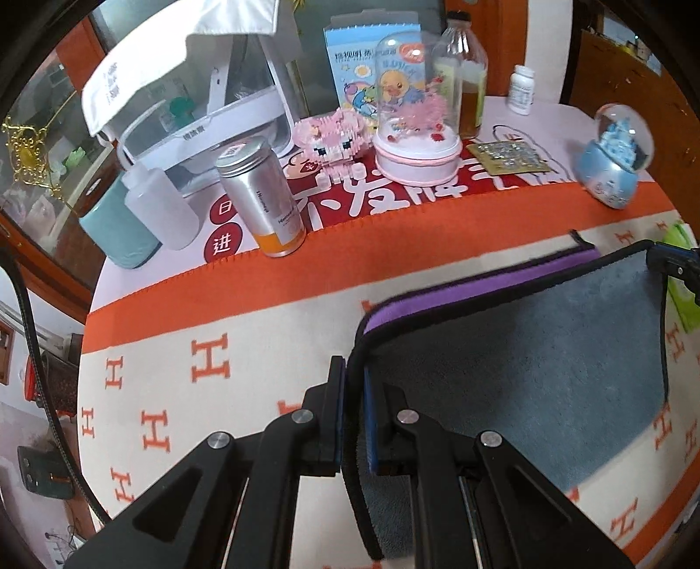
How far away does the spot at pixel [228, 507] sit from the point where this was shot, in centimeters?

5

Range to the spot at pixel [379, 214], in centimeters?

27

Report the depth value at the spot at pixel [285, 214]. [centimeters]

23

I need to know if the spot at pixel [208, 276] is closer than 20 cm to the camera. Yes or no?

no

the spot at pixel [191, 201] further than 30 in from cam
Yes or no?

no

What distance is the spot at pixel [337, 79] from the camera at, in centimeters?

27

